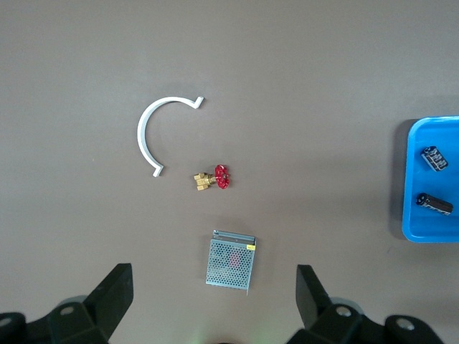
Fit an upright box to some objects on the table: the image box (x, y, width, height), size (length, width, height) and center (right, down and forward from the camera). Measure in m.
1. brass valve: [194, 165, 36, 26]; [0.073, 0.048, 0.046]; [-0.038, 0.012, 0.602] m
2. white curved plastic part: [137, 97, 67, 80]; [0.194, 0.095, 0.025]; [-0.145, -0.096, 0.602] m
3. metal power supply: [206, 230, 50, 62]; [0.122, 0.099, 0.038]; [0.003, 0.201, 0.635] m

